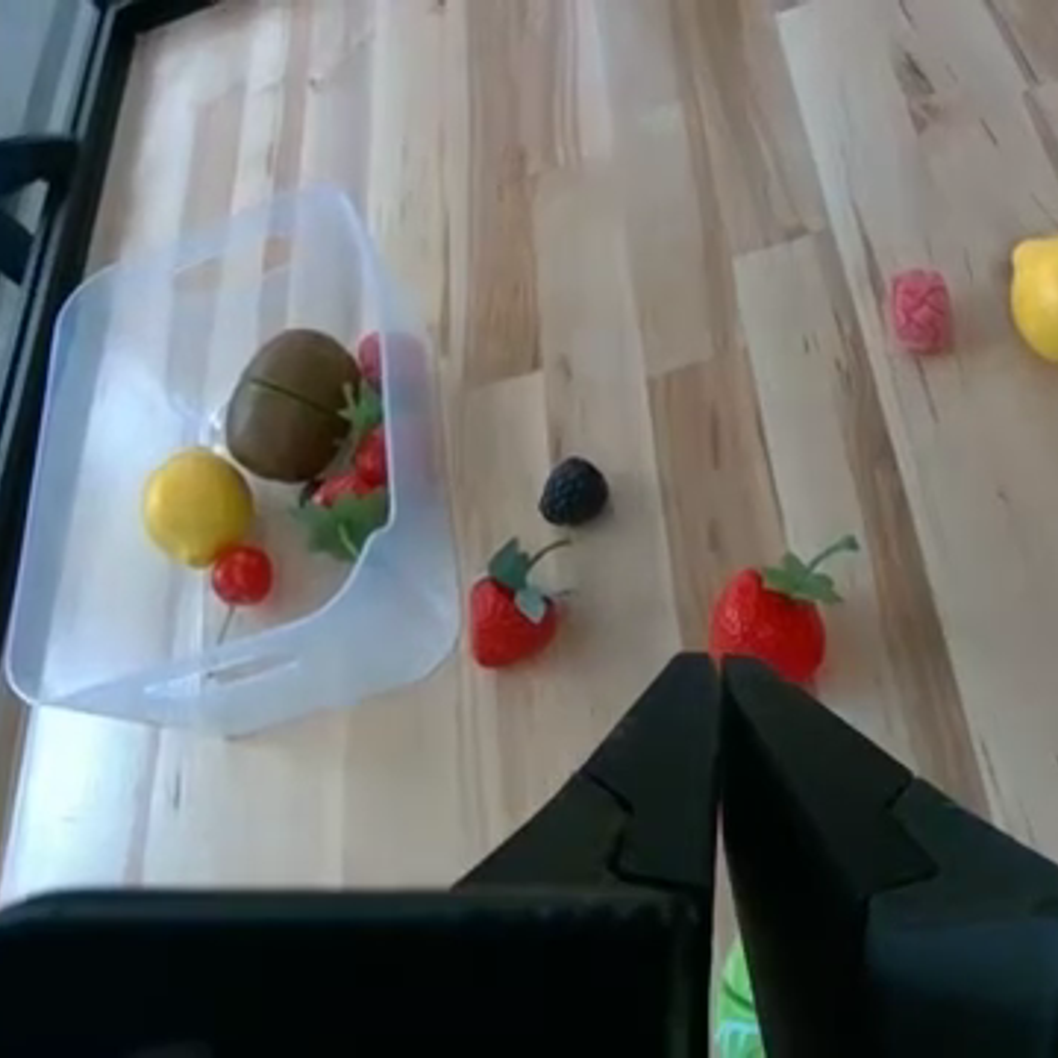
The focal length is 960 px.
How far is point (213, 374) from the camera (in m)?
0.458
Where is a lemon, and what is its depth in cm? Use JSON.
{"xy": [195, 506], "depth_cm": 38.2}
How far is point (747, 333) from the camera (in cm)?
37.5
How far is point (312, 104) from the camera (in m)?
0.526
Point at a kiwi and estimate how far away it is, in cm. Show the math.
Position in the image: (289, 404)
Endpoints: (260, 474), (330, 335)
Apparent size = √((330 - 260)² + (474 - 335)²) = 156 px
True size ≈ 6.4 cm
Depth = focal length · true size / apparent size = 960 · 6.4 / 156 = 39.4 cm
